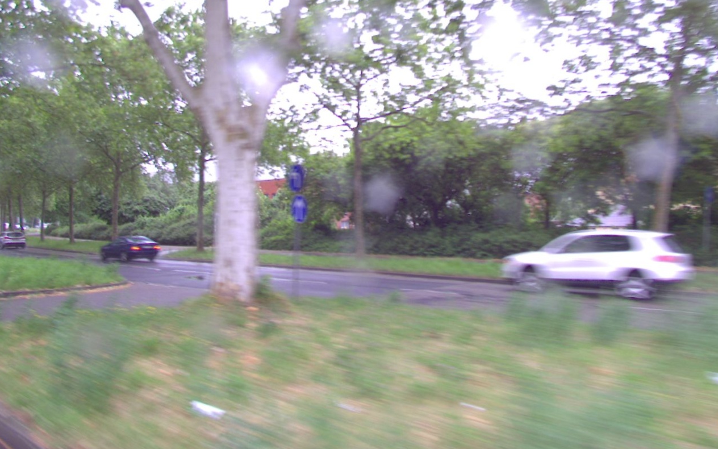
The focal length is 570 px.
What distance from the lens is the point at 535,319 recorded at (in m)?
9.10

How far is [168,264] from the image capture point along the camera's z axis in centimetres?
2965

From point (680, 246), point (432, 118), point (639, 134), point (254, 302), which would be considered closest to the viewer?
point (254, 302)

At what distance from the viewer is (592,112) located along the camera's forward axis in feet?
59.7

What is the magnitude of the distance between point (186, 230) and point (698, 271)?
41654 mm

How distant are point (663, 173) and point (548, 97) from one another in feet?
18.3

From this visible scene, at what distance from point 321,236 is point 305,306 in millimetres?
30341

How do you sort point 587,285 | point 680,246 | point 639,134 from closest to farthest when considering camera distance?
point 680,246 → point 587,285 → point 639,134

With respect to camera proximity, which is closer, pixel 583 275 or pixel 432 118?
pixel 583 275

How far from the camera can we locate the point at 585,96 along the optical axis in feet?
62.8

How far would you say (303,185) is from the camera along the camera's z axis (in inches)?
472

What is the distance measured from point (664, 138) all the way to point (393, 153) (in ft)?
41.1

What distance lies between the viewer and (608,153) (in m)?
23.7

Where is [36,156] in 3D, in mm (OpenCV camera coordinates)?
(-24896, -5135, 43792)

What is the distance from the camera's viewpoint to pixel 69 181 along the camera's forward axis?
53498 mm

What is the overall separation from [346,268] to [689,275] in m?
12.9

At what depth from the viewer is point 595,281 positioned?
45.3 ft

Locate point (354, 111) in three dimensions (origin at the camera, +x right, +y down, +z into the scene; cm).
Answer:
(-22, -464, 2381)

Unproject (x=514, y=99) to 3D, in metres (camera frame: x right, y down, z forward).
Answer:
(5.17, -4.05, 18.88)

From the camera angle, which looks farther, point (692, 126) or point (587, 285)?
point (692, 126)

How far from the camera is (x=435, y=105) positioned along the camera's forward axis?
2342 cm

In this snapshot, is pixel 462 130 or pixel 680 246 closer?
pixel 680 246

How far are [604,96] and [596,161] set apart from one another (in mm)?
2892
